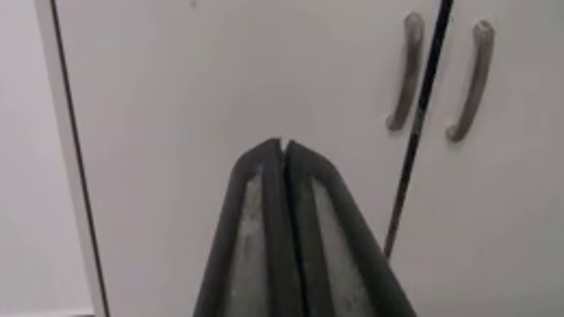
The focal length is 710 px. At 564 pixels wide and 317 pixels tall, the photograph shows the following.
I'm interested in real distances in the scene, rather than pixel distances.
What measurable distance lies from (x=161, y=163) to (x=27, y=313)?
2.223 feet

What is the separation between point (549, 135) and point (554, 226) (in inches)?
4.88

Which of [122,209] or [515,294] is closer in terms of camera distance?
[122,209]

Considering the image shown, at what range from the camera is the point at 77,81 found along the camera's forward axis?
47.7 centimetres

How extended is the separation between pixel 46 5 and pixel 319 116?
0.217 meters

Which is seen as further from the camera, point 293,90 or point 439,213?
point 439,213

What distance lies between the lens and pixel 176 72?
49.3 centimetres

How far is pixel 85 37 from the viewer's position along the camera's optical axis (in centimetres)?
45.8

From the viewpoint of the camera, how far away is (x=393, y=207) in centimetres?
64.0

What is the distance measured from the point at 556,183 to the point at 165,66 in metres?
0.375

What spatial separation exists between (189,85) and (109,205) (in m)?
0.127

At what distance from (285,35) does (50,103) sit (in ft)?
1.490

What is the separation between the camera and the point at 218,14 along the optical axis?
471 millimetres

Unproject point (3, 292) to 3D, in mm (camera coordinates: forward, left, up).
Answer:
(1054, 428, -204)

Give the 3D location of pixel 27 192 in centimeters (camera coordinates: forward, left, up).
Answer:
(93.6, 34.4, -4.5)

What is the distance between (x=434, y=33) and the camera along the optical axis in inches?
21.07

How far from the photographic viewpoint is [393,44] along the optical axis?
0.521m

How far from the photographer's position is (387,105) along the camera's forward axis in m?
0.559

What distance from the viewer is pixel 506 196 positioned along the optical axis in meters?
0.658

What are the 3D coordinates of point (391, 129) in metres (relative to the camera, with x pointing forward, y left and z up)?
(0.568, -0.084, 0.023)
